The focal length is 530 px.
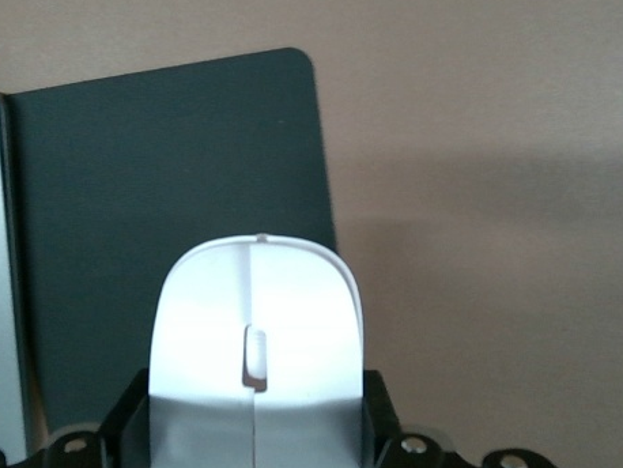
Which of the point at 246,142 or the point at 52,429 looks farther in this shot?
the point at 52,429

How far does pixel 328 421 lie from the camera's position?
5.35 inches

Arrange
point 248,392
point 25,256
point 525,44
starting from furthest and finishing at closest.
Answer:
point 25,256 > point 525,44 > point 248,392

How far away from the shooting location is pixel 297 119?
0.788 ft

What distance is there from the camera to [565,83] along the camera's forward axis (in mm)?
235

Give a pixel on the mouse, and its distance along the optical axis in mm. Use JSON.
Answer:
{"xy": [255, 370], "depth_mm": 133}

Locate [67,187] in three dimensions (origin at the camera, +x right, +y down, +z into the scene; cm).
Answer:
(-11.8, -2.3, 24.8)

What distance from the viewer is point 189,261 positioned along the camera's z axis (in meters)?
0.134

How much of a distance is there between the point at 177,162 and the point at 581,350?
0.210 meters

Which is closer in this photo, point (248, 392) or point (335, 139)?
point (248, 392)

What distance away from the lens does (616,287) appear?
0.818 ft

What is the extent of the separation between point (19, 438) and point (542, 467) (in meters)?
0.255

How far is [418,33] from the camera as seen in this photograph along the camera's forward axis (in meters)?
0.234

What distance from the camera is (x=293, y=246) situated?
0.445 feet

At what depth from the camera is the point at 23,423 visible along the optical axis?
26.3cm

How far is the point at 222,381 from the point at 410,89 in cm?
16.1

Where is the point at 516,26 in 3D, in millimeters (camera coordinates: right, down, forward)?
(90, -92, 232)
